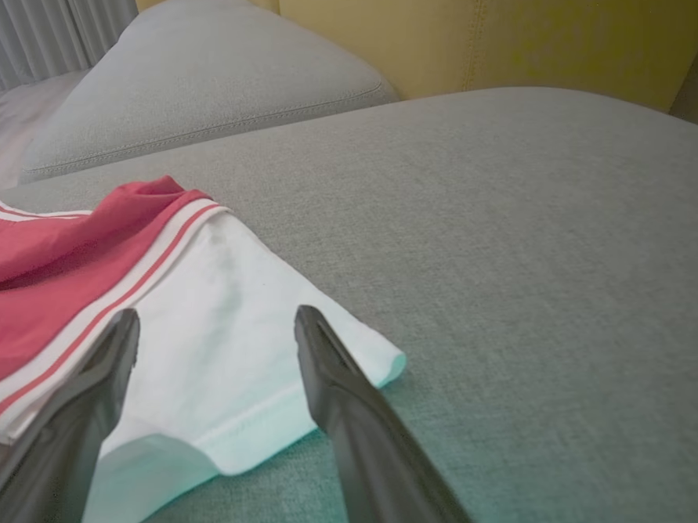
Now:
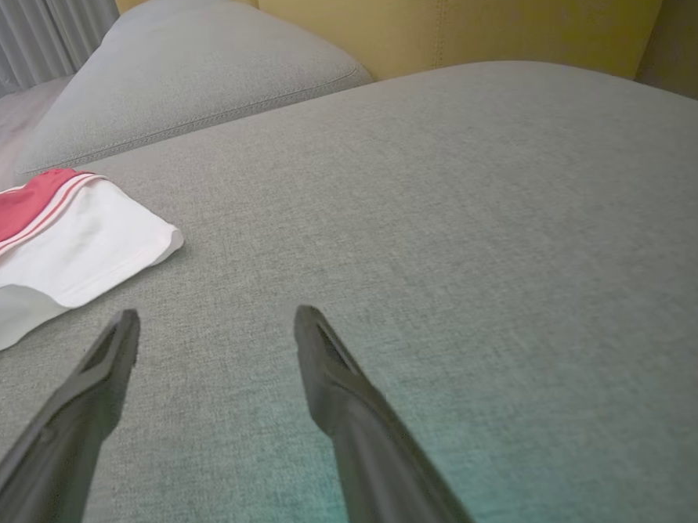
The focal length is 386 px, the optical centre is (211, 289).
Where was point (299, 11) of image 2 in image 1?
[322, 20]
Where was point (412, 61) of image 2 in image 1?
[441, 80]
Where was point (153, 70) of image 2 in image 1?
[170, 71]
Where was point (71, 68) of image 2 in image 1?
[86, 63]
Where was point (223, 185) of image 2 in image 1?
[244, 205]
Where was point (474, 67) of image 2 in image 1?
[511, 92]
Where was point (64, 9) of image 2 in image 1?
[83, 3]
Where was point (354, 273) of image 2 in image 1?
[393, 325]
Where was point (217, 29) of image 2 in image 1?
[237, 33]
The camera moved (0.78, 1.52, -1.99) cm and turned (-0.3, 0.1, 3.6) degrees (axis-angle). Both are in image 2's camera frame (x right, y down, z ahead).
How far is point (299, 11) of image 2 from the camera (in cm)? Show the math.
In image 1: (322, 20)
Lens distortion: small
Corrected for the turn = (322, 20) rotated by (0.3, -0.1, -3.6) degrees = (304, 11)
Disparity in x = 304 - 299 = 5 px, too small to triangulate
Depth by eye: about 82.8 cm
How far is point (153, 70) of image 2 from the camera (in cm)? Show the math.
In image 1: (170, 71)
Lens distortion: small
Corrected for the turn = (170, 71) rotated by (0.3, -0.1, -3.6) degrees = (155, 71)
Disparity in x = 155 - 153 = 2 px, too small to triangulate
Depth by eye: about 64.4 cm
